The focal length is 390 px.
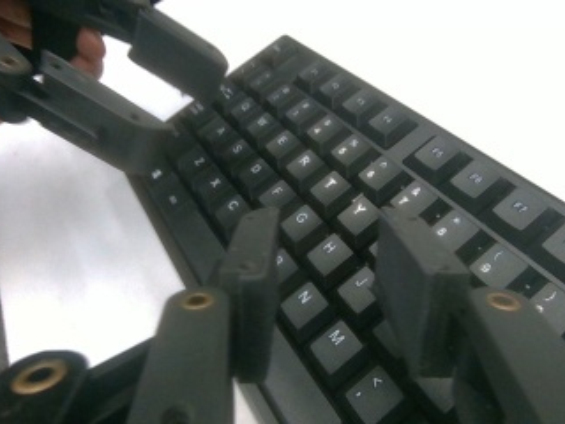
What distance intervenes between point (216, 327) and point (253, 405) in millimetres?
81

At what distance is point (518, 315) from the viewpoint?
0.064 meters

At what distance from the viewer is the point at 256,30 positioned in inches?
11.16

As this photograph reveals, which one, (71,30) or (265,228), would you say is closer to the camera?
(265,228)

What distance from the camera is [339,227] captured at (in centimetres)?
15.1

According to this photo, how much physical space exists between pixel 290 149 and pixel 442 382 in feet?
0.371

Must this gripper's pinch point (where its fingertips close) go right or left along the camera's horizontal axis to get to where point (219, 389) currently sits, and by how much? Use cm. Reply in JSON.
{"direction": "left", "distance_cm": 2.1}

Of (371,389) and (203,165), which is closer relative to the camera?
(371,389)

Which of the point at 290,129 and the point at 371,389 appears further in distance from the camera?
the point at 290,129

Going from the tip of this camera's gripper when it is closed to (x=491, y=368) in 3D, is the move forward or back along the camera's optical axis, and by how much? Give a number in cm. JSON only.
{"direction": "back", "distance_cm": 5.5}

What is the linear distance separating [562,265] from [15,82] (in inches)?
6.74

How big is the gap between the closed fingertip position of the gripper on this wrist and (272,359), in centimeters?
5.1

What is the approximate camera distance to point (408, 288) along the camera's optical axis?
80 millimetres

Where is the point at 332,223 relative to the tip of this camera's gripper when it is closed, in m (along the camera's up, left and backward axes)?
(0.002, -0.008, -0.042)

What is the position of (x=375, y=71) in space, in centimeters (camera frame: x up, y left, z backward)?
(8.2, -5.4, -22.3)

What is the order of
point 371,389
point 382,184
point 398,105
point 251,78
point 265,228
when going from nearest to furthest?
point 265,228 < point 371,389 < point 382,184 < point 398,105 < point 251,78

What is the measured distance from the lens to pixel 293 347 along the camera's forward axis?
0.436ft

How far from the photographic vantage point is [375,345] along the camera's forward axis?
0.124 metres

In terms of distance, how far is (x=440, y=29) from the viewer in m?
0.226

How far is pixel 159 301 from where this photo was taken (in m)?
0.181

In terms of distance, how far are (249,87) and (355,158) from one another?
86mm

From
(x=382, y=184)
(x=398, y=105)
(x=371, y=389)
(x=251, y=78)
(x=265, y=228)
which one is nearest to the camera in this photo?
(x=265, y=228)

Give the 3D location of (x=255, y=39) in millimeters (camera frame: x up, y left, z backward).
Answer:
(125, 20, -277)

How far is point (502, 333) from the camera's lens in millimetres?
60

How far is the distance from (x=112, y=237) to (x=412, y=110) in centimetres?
16.8

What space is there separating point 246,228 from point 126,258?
0.434 ft

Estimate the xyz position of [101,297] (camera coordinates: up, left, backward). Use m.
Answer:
(-0.042, 0.089, -0.192)
